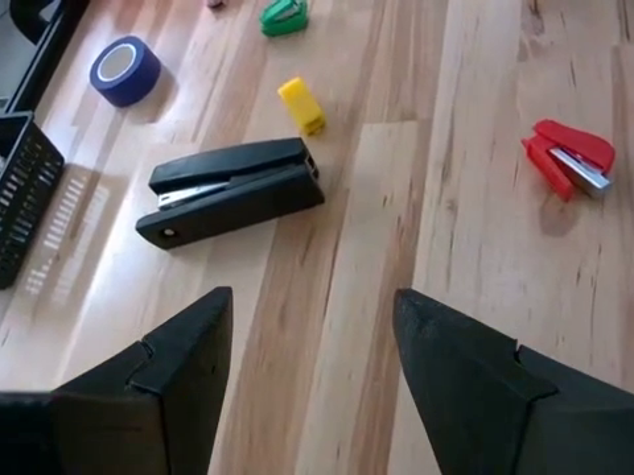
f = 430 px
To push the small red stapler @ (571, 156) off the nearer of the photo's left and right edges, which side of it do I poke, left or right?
left
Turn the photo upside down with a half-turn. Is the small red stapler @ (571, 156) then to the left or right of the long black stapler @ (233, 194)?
left
